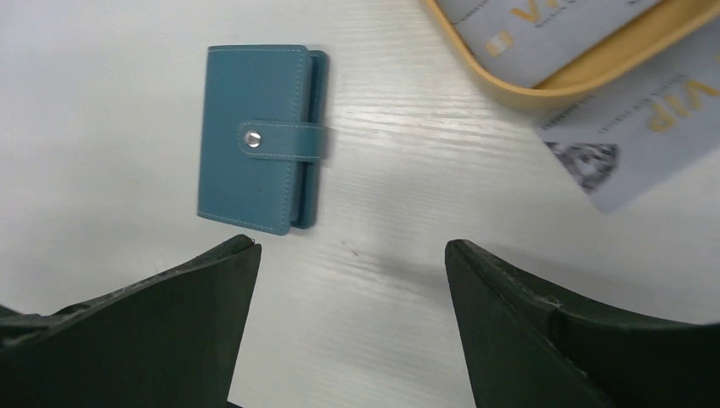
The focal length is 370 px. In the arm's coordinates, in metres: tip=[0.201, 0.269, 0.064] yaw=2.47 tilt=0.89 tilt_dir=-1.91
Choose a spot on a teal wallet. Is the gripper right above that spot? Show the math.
Teal wallet: pixel (263, 135)
Spot straight below the gripper: (392, 230)
Error right in the image ≈ -0.066 m
Error up in the image ≈ 0.052 m
Image right, in the arm's axes = (cos(yaw), sin(yaw)) = (cos(2.47), sin(2.47)) = (-0.783, 0.622)
Image up, in the arm's axes = (-sin(yaw), cos(yaw)) = (-0.622, -0.783)
Move = error right × image right + error up × image up = -0.066 × (-0.783, 0.622) + 0.052 × (-0.622, -0.783) = (0.019, -0.082) m
Goal = tip + move = (0.201, 0.269) + (0.019, -0.082) = (0.220, 0.187) m
Distance to move = √(0.019² + (-0.082)²) = 0.084 m
Lined up (within 0.02 m)? 0.084 ≥ 0.02, so no
